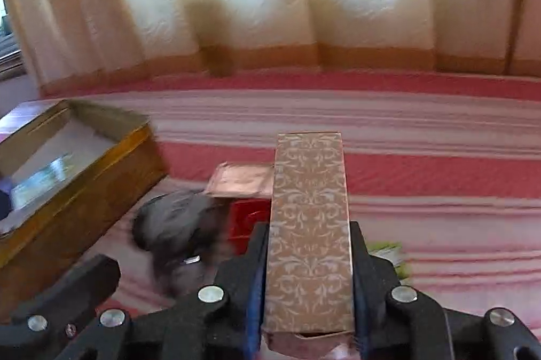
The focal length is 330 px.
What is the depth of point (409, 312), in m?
0.069
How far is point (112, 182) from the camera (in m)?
0.217
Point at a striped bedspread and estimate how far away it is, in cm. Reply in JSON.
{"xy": [540, 260], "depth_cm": 16.0}
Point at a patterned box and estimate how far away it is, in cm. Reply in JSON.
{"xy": [309, 239], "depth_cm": 9.7}
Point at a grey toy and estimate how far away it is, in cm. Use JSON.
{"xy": [177, 233], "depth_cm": 15.5}
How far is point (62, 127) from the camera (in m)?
0.327
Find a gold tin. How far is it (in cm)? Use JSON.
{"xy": [49, 207], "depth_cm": 16.7}
